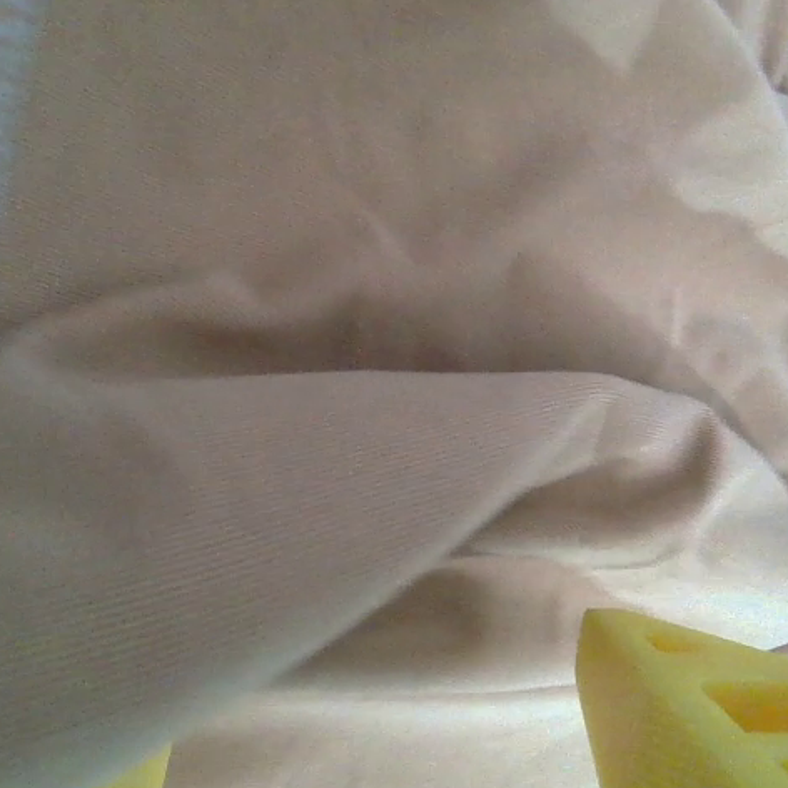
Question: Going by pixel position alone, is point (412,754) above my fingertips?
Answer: No.

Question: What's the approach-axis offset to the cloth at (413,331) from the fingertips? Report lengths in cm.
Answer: 3.1 cm.

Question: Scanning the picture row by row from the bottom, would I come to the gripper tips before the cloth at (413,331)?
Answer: Yes.

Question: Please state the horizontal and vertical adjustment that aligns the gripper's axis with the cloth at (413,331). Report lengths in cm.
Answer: 0.5 cm to the right, 3.6 cm up.

